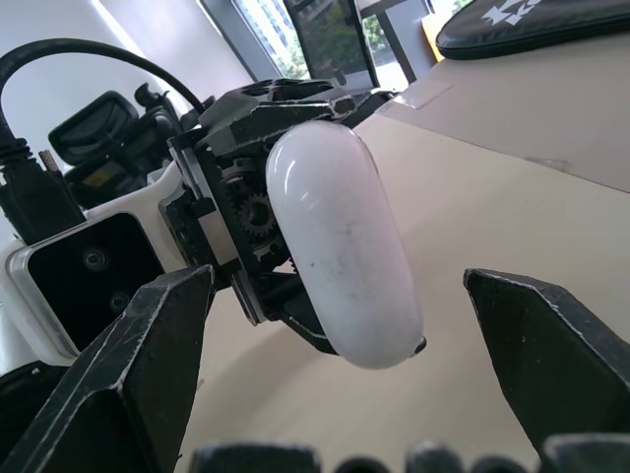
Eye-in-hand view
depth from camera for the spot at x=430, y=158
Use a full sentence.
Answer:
The depth of the spot at x=430, y=158 is 417 mm.
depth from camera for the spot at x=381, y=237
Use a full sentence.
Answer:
The depth of the spot at x=381, y=237 is 78 mm.
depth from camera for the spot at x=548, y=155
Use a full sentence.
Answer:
The depth of the spot at x=548, y=155 is 313 mm.
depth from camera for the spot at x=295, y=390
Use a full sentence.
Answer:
The depth of the spot at x=295, y=390 is 290 mm.
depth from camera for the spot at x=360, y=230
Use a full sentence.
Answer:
The depth of the spot at x=360, y=230 is 76 mm.
